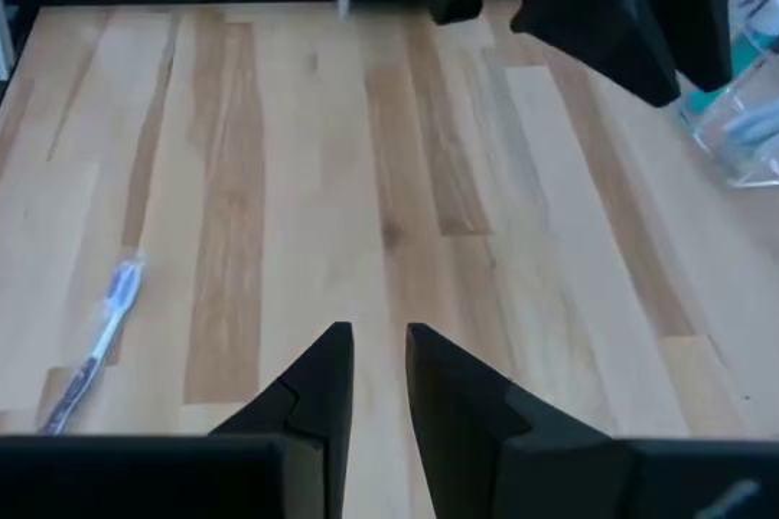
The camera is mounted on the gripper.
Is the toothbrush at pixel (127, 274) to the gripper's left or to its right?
Left.
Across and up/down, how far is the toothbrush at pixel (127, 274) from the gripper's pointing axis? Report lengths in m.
Left 0.156 m, down 0.068 m.
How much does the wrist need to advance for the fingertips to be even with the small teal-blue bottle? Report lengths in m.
0.291 m.
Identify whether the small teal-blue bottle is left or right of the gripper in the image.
Right.
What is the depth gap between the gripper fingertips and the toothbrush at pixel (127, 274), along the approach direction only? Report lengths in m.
0.205 m.
